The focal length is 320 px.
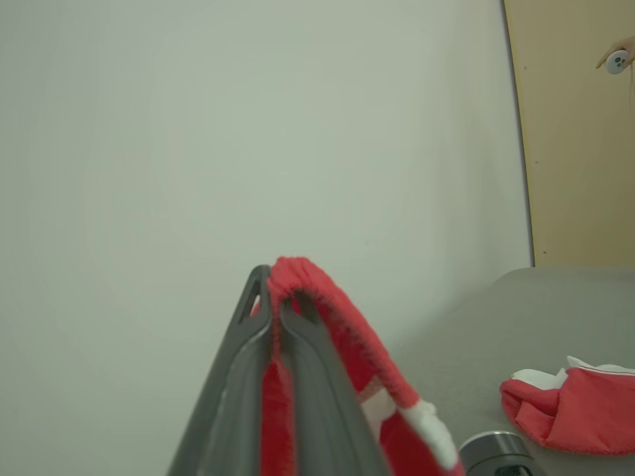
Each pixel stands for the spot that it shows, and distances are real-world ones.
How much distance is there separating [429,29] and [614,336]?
110.6 centimetres

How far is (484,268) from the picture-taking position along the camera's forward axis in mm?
1449

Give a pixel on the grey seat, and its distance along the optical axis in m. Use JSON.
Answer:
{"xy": [551, 317], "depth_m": 0.878}

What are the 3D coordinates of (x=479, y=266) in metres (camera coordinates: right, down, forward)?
(0.681, 0.120, 1.422)

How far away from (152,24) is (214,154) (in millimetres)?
286

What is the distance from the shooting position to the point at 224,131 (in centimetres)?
72.4

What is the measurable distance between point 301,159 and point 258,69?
0.238 m

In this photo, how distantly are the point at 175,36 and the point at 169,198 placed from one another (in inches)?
13.70

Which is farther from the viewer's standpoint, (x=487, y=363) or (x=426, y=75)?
(x=426, y=75)

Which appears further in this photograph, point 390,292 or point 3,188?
point 390,292

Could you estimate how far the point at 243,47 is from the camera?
0.760m

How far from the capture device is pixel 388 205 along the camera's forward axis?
1.059 metres

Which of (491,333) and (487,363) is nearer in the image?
(487,363)

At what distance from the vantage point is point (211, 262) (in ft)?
2.297

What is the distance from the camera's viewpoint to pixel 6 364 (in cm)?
46.7

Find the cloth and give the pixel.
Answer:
(346,330)

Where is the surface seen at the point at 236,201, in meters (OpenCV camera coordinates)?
(-0.189, -0.086, 0.738)

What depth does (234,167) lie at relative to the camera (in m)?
0.738

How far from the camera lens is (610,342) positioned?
0.722m
